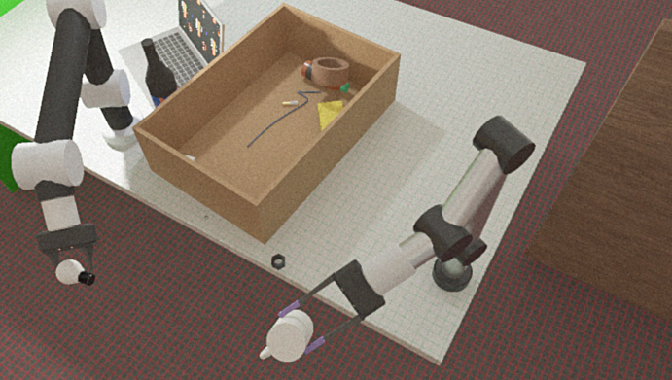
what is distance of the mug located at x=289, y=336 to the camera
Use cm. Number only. 91
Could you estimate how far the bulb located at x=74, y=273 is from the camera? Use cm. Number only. 110
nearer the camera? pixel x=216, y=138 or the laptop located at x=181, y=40 pixel x=216, y=138
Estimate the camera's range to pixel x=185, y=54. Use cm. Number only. 170
